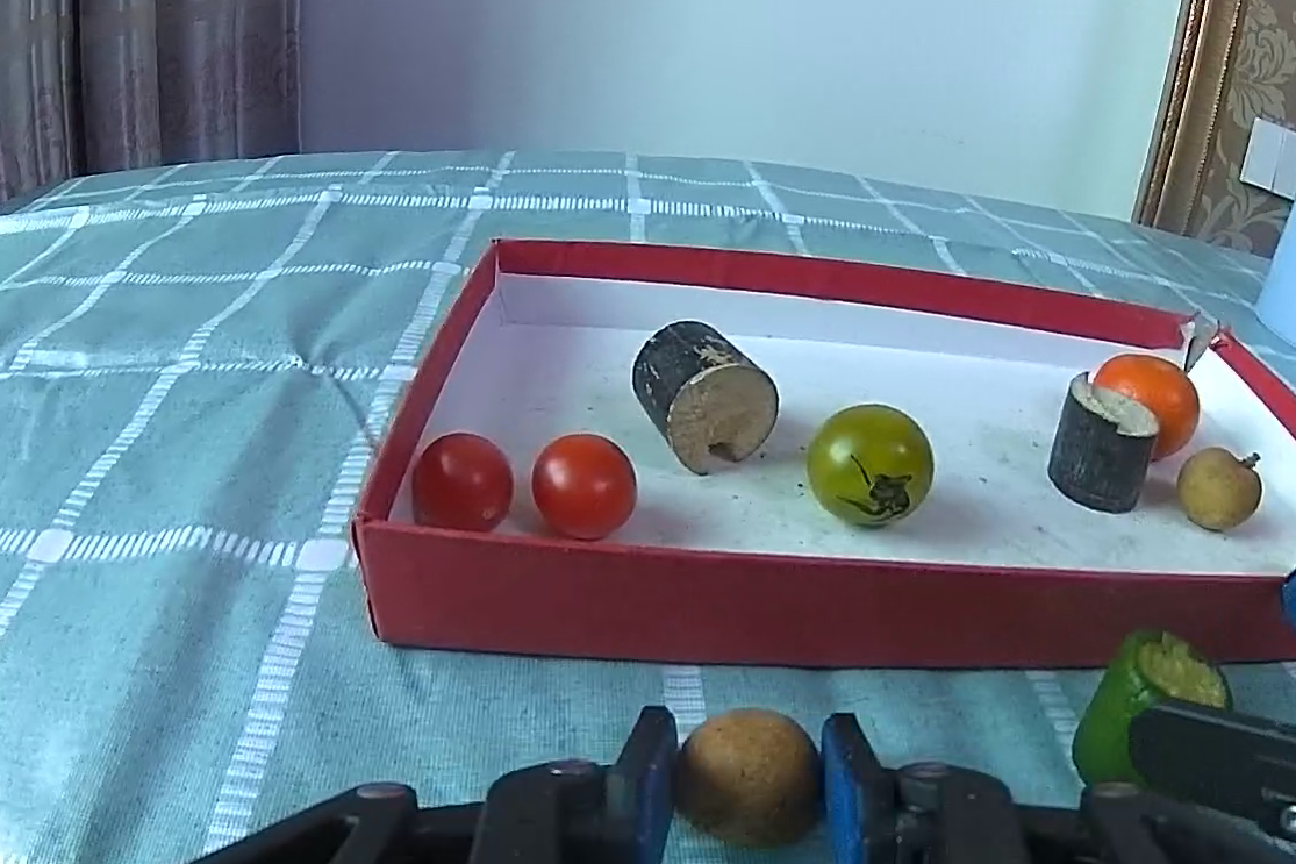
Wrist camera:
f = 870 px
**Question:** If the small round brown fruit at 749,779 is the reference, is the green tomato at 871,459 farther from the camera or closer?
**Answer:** Farther.

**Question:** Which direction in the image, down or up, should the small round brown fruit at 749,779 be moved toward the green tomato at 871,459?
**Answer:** Up.

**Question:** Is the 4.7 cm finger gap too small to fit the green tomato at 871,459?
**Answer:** No.

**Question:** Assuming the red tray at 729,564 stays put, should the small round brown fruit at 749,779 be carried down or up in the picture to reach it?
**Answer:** Up.

